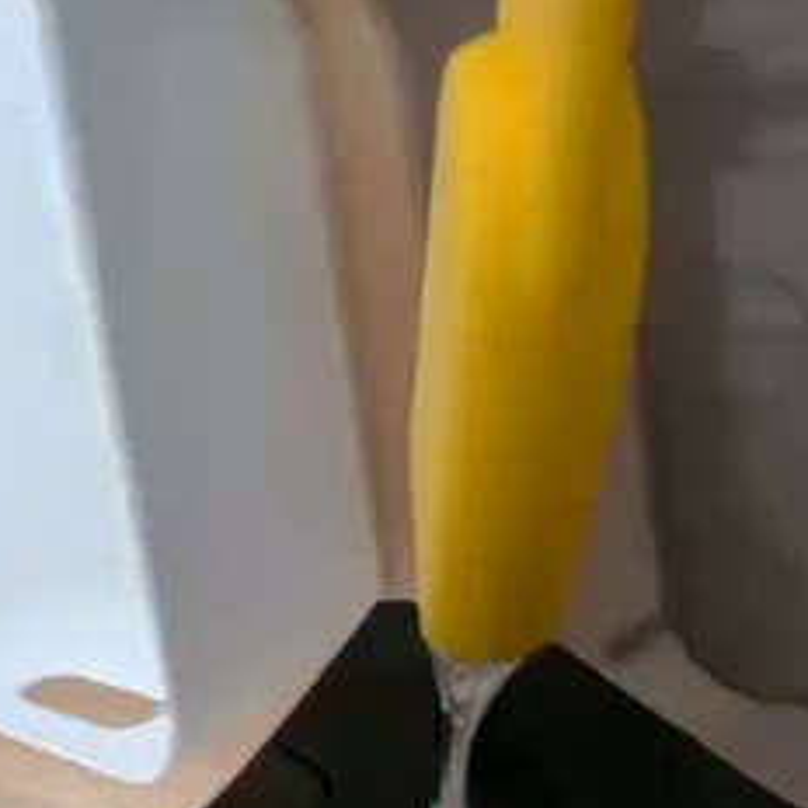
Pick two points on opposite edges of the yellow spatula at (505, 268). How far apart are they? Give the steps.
Real size ~ 1.4 cm
Edges: (427, 262), (642, 280)
Size in the image = sqrt((642 - 427)**2 + (280 - 262)**2) = 216 px
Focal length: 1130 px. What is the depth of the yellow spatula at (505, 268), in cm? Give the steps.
Depth = focal length * real size / size in the image = 1130 * 1.4 / 216 = 7.3 cm
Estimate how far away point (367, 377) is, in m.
0.292
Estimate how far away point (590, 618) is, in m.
0.265
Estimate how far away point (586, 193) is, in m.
0.070
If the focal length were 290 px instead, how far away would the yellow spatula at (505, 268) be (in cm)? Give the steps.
Depth = focal length * real size / size in the image = 290 * 1.4 / 216 = 1.9 cm
